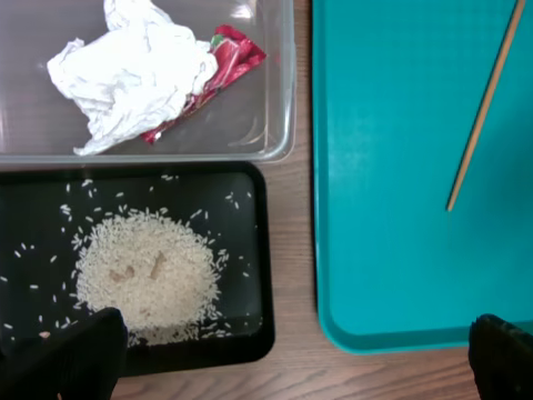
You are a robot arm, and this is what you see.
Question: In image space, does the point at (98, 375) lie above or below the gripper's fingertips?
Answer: In the image, the point at (98, 375) is below the gripper's fingertips.

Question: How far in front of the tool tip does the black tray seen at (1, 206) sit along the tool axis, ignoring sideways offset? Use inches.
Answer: Close to 8.8in.

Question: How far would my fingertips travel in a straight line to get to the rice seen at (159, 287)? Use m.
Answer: Looks like 0.297m.

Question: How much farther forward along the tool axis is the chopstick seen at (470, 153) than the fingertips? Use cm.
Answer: 29.8cm in the pointing direction.

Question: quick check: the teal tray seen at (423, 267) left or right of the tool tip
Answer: Confirmed: right.

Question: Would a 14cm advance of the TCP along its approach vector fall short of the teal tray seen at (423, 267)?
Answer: yes

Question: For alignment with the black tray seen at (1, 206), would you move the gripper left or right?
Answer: The answer is left.

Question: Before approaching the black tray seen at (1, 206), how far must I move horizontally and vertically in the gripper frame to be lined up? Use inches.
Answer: Move 10.9in left and 3.1in down.

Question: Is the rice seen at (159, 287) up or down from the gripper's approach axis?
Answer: The gripper should go down.

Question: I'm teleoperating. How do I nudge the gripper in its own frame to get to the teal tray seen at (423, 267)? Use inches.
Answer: You'd move 5.3in right, 6.4in down and 9.8in forward.

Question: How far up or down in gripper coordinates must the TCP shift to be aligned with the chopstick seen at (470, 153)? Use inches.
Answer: It's 2.0in down.

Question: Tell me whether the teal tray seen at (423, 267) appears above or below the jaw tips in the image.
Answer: The teal tray seen at (423, 267) appears above the jaw tips in the image.

